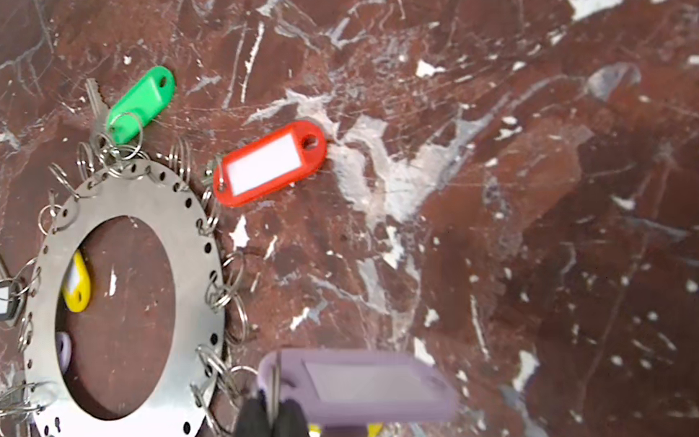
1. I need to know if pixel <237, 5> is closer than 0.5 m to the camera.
yes
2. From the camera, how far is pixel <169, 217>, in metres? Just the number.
0.216
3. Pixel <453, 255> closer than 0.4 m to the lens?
yes
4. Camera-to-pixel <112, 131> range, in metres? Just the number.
0.237
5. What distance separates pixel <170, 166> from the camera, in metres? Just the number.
0.222
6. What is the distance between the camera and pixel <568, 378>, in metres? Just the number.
0.147
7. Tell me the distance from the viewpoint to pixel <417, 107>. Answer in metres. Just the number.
0.171
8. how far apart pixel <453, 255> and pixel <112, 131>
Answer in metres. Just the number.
0.180
